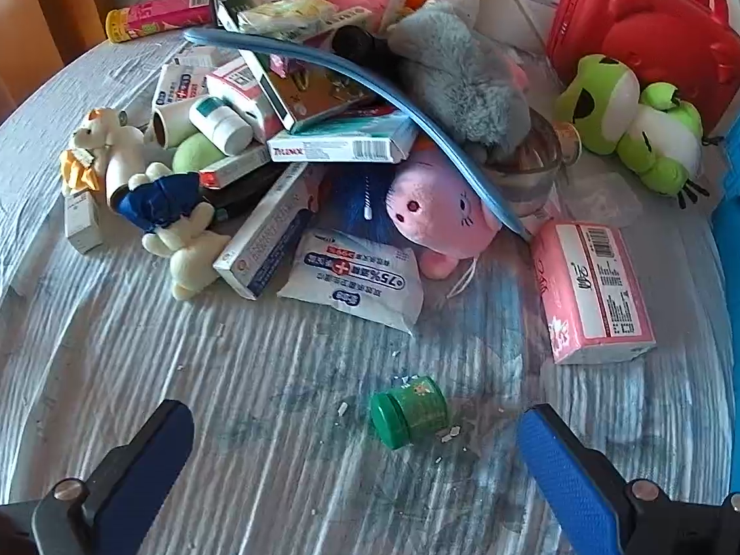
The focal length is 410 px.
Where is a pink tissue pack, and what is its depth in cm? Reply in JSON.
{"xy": [596, 315], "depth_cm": 27.3}
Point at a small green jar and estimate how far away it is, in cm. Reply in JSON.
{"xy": [406, 413], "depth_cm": 25.0}
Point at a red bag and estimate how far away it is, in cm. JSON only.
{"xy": [617, 8], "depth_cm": 33.5}
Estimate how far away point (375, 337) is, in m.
0.315
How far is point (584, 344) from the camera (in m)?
0.265
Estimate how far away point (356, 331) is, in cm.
31.7
